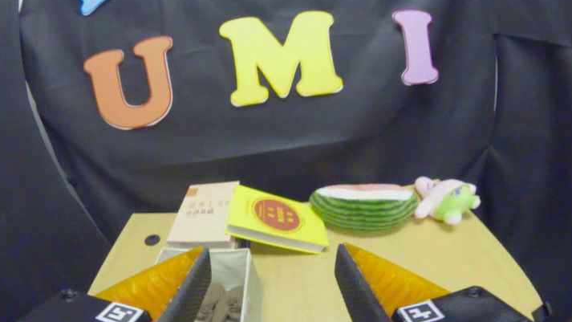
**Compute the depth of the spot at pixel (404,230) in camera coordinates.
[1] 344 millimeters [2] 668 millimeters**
2

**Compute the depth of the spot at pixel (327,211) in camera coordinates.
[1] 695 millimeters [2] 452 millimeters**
1

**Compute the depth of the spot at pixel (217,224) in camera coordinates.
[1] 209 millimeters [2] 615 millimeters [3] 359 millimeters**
2

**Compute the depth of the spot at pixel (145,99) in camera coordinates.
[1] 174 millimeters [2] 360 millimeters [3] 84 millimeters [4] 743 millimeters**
4

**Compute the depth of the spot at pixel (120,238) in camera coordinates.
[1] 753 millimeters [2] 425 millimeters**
1

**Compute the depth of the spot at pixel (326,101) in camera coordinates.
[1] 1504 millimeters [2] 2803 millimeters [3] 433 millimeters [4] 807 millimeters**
4

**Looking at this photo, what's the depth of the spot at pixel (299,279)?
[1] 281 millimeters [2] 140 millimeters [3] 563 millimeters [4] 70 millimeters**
3

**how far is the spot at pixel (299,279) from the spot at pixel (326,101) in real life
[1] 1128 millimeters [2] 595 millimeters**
2

